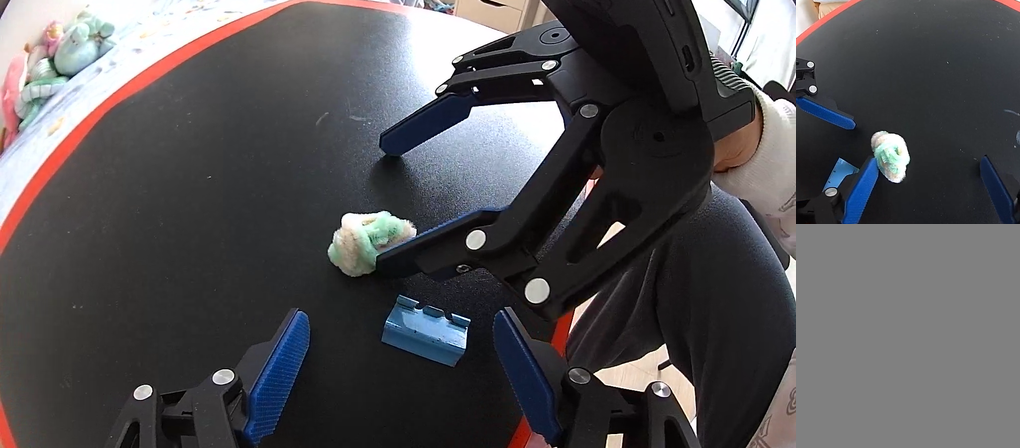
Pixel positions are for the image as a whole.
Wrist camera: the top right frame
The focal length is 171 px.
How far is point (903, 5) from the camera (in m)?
0.272
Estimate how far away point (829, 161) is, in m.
0.126
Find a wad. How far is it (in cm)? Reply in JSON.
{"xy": [891, 156], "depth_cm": 11.0}
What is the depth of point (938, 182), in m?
0.116
